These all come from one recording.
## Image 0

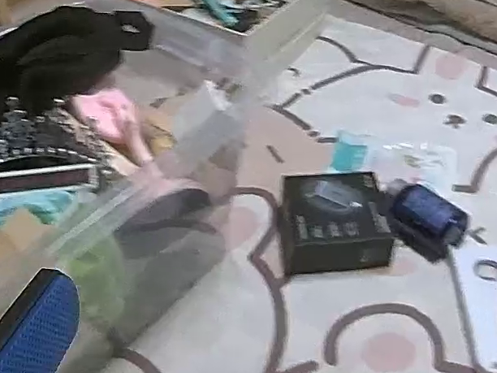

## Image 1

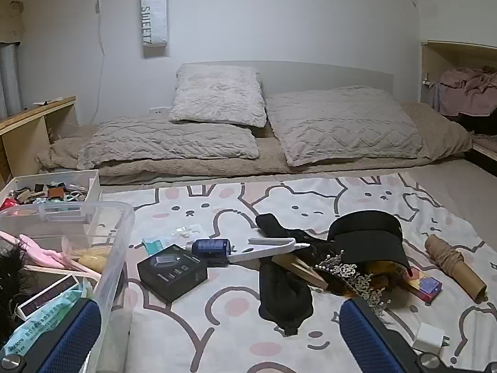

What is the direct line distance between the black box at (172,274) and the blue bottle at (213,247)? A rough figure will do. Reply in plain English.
They're about 112 millimetres apart.
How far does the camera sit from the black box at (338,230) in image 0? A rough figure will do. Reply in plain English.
457 millimetres.
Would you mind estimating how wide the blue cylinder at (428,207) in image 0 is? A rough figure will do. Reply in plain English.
It measures about 62 millimetres.
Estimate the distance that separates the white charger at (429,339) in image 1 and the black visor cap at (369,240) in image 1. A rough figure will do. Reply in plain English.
About 223 millimetres apart.
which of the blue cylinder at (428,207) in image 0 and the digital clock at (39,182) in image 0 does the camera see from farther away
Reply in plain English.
Farther: the blue cylinder
